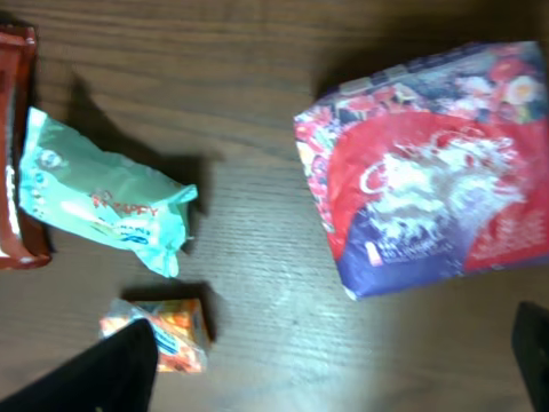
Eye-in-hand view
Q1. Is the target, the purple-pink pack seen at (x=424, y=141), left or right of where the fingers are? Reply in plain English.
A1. The purple-pink pack seen at (x=424, y=141) is positioned to the gripper's right.

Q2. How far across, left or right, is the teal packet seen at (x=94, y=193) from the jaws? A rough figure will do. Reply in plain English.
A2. Compared with the fingertips, the teal packet seen at (x=94, y=193) sits off to the side by 14 cm left.

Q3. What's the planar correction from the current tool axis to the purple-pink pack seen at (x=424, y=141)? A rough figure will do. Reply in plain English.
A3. The alignment correction needed for the purple-pink pack seen at (x=424, y=141) in gripper coordinates is 5 cm right and 2 cm up.

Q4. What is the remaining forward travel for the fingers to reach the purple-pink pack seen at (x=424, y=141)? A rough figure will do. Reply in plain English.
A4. Along the tool axis, the purple-pink pack seen at (x=424, y=141) sits beyond the tool tip by 12 cm.

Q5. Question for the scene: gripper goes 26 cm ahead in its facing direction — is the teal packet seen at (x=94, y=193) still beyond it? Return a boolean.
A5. False

